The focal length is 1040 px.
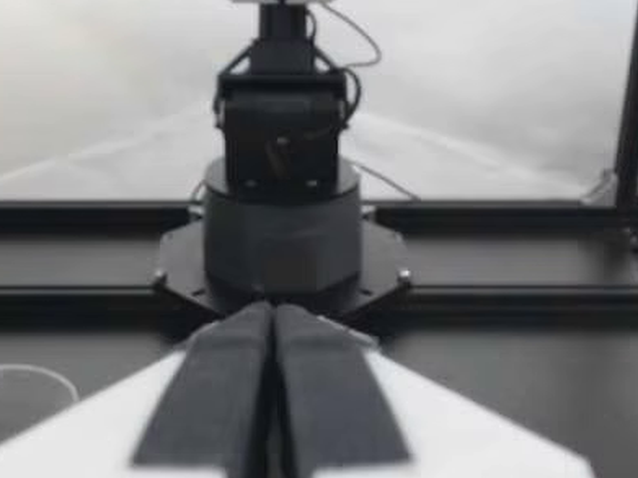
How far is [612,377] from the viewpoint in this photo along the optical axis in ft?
2.311

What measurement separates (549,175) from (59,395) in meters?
0.622

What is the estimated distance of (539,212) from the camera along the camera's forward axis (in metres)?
0.910

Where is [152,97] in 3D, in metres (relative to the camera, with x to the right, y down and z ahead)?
(-0.159, -0.136, 0.997)

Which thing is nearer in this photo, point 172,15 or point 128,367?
point 128,367

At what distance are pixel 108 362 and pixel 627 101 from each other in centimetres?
48.9

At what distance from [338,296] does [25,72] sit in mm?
451

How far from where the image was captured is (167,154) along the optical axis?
1019 millimetres

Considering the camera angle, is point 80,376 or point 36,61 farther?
point 36,61

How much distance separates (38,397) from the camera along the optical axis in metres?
0.592

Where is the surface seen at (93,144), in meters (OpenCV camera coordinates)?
(-0.219, -0.092, 1.012)

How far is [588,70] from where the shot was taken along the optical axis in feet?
3.324

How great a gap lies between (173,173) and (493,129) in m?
0.319

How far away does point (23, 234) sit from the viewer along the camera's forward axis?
0.888 m

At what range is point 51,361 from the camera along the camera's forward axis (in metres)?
0.691

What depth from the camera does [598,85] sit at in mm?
1017

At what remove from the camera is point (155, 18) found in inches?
37.98

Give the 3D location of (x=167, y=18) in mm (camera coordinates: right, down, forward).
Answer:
(-140, -203, 965)

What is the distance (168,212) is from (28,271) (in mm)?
137

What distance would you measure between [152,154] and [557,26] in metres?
0.406
